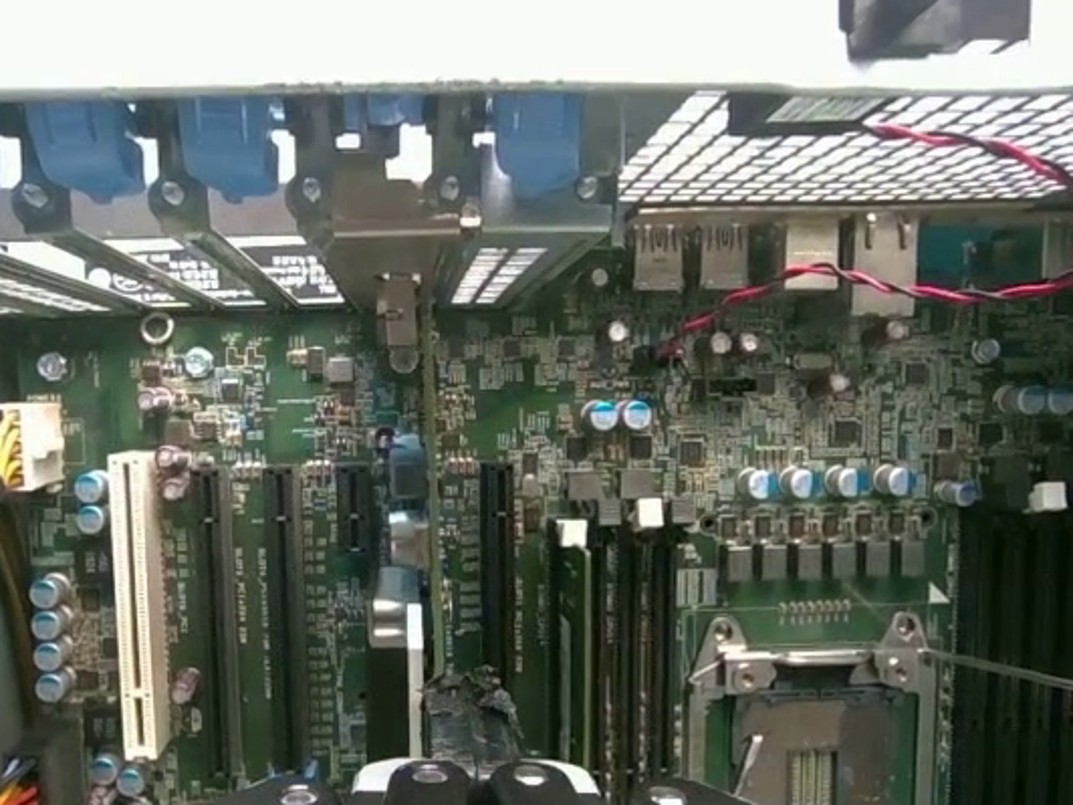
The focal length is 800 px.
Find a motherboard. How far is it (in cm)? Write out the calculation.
Pixel: (658, 553)
Edges: (33, 540), (957, 564)
Apparent span = √((957 - 33)² + (564 - 540)²) = 924 px
Physical span ≈ 27.3 cm
Distance from the camera = focal length × physical span / apparent span = 800 × 27.3 / 924 = 23.6 cm
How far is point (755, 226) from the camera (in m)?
0.207
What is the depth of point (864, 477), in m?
0.231
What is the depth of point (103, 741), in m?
0.231
